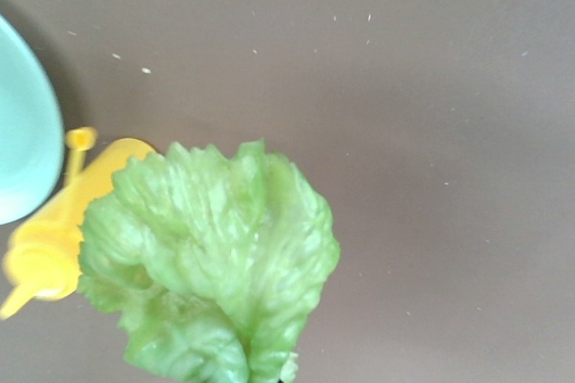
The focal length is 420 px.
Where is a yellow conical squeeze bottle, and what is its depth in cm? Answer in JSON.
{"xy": [41, 257], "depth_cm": 21.1}
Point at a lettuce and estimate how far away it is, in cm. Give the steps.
Location: (213, 249)
Endpoints: (147, 370), (331, 221)
Size in pixels = sqrt((331 - 147)^2 + (370 - 221)^2) = 237 px
Real size: about 7.3 cm
Distance = focal length * real size / size in pixels = 420 * 7.3 / 237 = 12.9 cm
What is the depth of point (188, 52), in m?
0.300
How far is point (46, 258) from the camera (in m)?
0.212
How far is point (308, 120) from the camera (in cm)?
32.4
